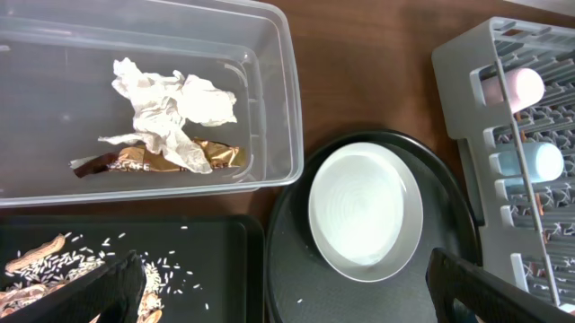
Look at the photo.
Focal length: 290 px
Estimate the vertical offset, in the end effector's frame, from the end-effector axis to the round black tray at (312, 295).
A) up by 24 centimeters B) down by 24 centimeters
B
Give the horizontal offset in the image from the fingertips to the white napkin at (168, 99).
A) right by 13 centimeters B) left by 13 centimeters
B
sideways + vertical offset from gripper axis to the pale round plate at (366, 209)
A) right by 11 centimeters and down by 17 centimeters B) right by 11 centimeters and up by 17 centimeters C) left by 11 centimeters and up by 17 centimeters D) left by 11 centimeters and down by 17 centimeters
A
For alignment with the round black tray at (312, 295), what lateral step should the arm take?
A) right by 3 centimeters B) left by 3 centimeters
A
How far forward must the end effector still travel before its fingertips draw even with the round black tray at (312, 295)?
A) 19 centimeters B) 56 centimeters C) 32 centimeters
A
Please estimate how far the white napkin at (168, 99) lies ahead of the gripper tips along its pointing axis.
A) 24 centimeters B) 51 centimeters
A
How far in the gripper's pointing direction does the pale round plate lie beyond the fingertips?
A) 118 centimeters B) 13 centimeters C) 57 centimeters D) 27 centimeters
D
